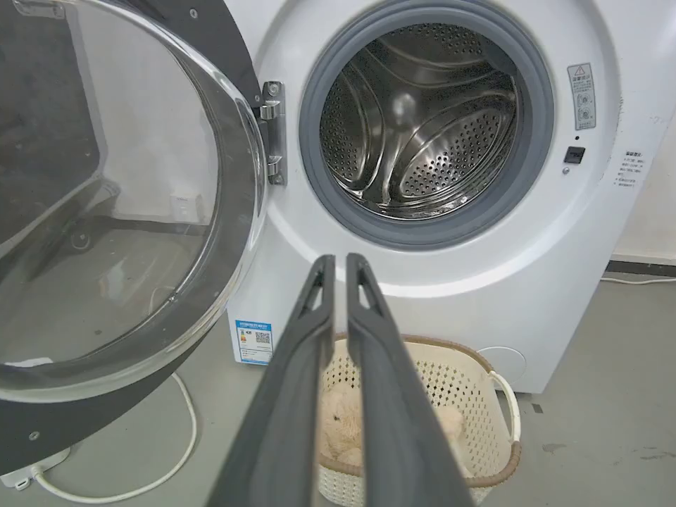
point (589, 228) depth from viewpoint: 468 mm
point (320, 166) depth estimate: 495 mm
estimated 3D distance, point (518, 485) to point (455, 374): 192 mm
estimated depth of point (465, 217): 519 mm
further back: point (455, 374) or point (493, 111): point (493, 111)
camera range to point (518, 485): 539 mm
